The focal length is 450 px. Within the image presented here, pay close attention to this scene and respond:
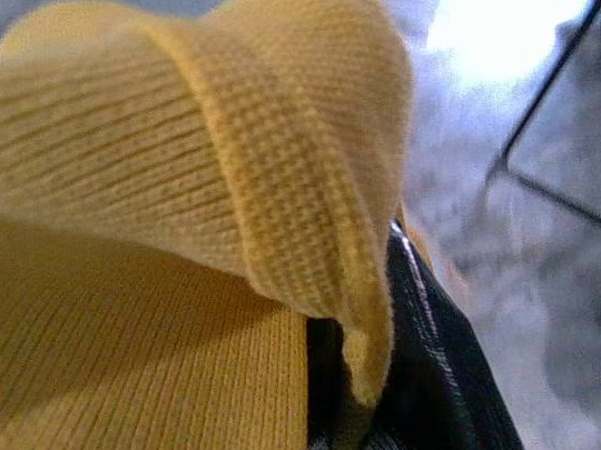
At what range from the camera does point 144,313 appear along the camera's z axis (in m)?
0.064

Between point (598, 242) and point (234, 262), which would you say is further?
point (598, 242)

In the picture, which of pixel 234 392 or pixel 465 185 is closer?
pixel 234 392

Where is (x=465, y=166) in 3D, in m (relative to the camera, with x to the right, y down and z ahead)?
(0.365, -0.131, 0.999)

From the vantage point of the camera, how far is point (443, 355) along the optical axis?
6.0cm

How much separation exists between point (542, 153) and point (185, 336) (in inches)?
44.39

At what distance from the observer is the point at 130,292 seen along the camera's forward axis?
0.214ft

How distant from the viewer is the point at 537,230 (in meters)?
0.919

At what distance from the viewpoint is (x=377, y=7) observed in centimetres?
6.7

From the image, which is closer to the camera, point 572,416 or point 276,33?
point 276,33

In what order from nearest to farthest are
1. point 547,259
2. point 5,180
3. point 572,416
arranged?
point 5,180
point 572,416
point 547,259

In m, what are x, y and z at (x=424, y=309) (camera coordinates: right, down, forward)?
(0.017, 0.012, 0.064)

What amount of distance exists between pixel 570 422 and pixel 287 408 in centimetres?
84.7

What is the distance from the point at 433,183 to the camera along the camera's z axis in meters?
0.966

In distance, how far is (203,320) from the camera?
6.6 centimetres

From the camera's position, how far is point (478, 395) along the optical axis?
0.059m

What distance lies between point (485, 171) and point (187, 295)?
1025 millimetres

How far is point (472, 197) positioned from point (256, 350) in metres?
0.965

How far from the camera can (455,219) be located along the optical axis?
921mm

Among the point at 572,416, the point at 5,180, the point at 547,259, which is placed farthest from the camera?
the point at 547,259

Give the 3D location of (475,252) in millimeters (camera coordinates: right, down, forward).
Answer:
(340, 54, 884)

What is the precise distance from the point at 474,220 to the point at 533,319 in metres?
0.215

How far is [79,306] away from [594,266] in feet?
3.365
